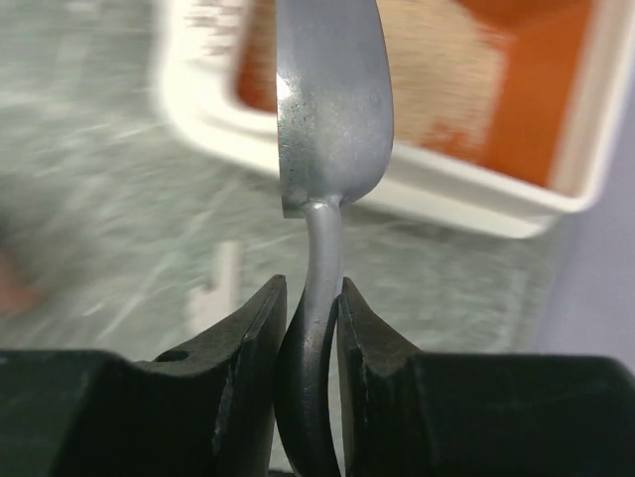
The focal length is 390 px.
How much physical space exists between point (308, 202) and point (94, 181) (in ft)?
1.121

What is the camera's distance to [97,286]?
392 mm

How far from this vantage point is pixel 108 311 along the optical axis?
396mm

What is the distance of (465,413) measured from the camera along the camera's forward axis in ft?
0.100

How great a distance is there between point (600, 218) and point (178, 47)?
532 mm

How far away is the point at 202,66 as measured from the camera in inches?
11.28

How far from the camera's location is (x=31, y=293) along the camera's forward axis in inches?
14.92

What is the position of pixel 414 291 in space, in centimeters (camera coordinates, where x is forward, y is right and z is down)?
(47.5, 10.9, 6.7)

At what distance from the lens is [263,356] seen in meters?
0.097

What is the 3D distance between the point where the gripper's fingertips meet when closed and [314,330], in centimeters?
3.5

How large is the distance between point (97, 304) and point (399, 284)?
33.0cm

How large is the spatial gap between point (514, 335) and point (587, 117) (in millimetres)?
294

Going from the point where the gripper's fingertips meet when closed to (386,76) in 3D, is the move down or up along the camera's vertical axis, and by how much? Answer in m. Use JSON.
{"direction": "up", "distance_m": 0.070}

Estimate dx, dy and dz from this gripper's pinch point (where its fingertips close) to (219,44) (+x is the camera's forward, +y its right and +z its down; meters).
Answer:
(0.148, -0.075, -0.166)

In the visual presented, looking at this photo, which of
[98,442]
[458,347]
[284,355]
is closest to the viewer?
[98,442]

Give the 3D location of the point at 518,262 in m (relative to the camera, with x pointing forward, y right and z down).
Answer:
(0.507, 0.253, 0.035)

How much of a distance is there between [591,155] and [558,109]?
0.250 ft

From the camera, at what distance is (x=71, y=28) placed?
37.0 centimetres

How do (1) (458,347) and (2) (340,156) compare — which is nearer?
(2) (340,156)

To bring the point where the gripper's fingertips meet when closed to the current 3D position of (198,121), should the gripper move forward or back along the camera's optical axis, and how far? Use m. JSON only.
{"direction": "forward", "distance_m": 0.147}

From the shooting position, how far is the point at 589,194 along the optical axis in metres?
0.320

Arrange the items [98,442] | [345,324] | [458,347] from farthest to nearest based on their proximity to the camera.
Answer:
[458,347]
[345,324]
[98,442]

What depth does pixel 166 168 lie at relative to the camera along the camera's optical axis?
39.9 cm

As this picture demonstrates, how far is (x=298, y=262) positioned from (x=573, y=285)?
371 millimetres

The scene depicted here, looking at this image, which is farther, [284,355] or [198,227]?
[198,227]

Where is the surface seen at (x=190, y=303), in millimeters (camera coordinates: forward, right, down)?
(414, -143, 71)

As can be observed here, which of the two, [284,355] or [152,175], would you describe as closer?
[284,355]
